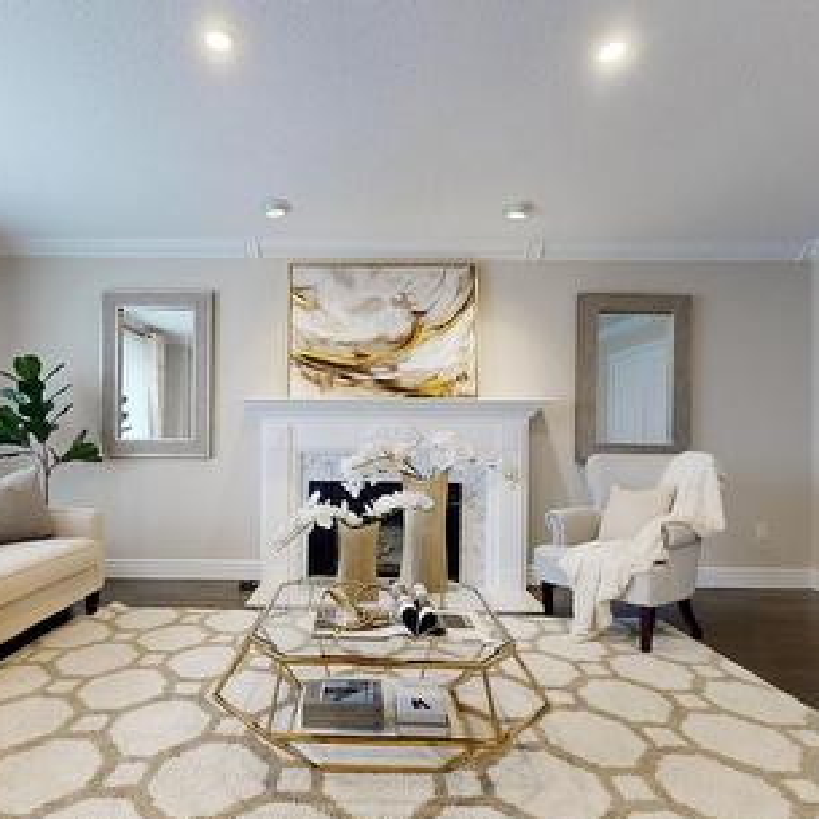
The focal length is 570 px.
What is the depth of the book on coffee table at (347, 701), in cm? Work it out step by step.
Opposite edges: (300, 703), (384, 707)
Physical size ≈ 25.4 cm
Apparent size = sqrt((384 - 300)^2 + (707 - 703)^2) = 84 px
Distance = focal length * physical size / apparent size = 570 * 25.4 / 84 = 172.4 cm
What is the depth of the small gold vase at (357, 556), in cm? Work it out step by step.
Opposite edges: (359, 526), (357, 599)
Physical size ≈ 26.2 cm
Apparent size = sqrt((359 - 357)^2 + (599 - 526)^2) = 73 px
Distance = focal length * physical size / apparent size = 570 * 26.2 / 73 = 204.6 cm
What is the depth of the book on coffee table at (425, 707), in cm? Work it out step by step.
Opposite edges: (393, 707), (449, 707)
Physical size ≈ 17.3 cm
Apparent size = 449 - 393 = 56 px
Distance = focal length * physical size / apparent size = 570 * 17.3 / 56 = 176.1 cm
